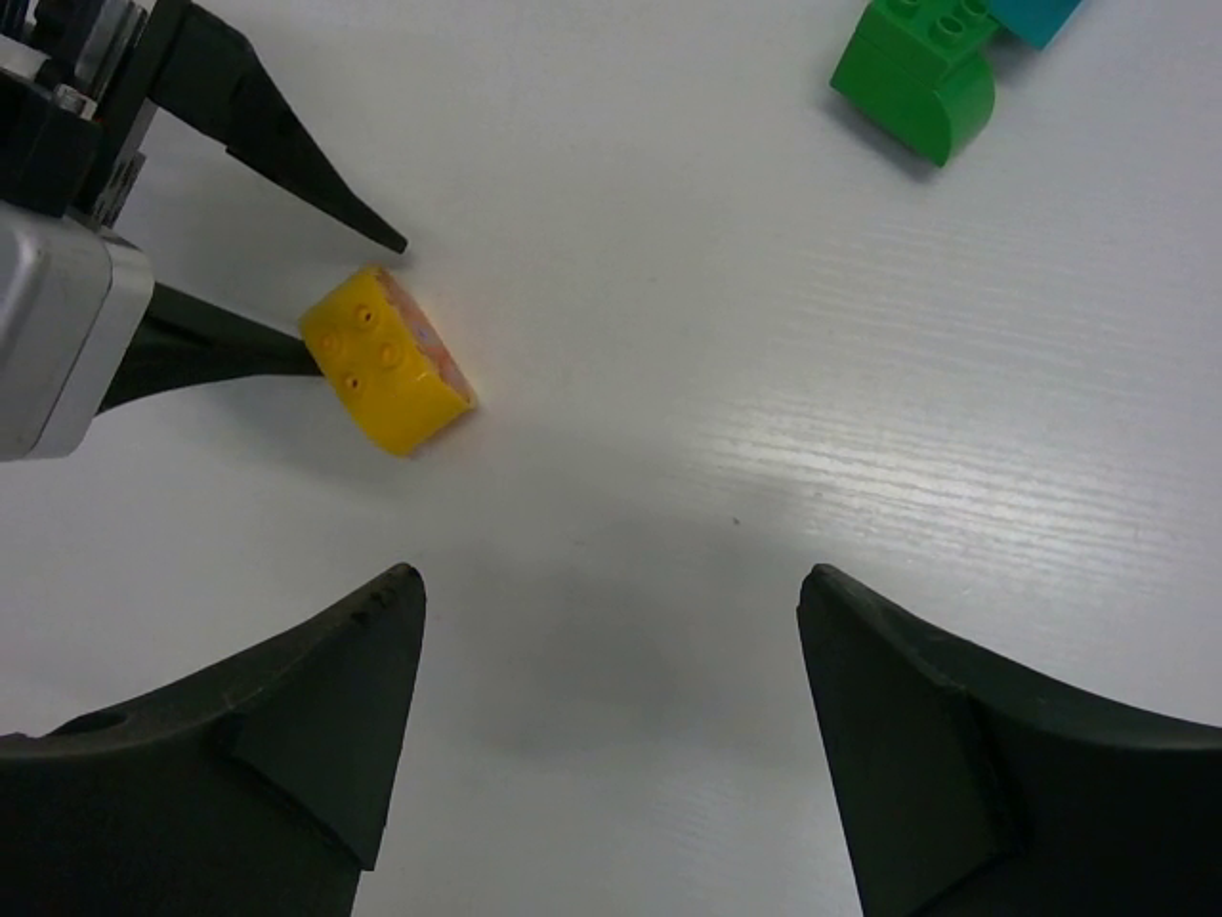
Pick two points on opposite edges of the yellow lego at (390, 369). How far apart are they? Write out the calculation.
Real size ≈ 6.0 cm
Edge pixels: (333, 291), (437, 433)
Apparent size = √((437 − 333)² + (433 − 291)²) = 176 px
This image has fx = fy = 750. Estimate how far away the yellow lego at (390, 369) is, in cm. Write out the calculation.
Depth = focal length × real size / apparent size = 750 × 6.0 / 176 = 25.6 cm
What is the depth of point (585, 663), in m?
0.265
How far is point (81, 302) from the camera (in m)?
0.119
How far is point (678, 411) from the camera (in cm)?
26.3
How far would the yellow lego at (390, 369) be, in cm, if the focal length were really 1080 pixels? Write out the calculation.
Depth = focal length × real size / apparent size = 1080 × 6.0 / 176 = 36.8 cm
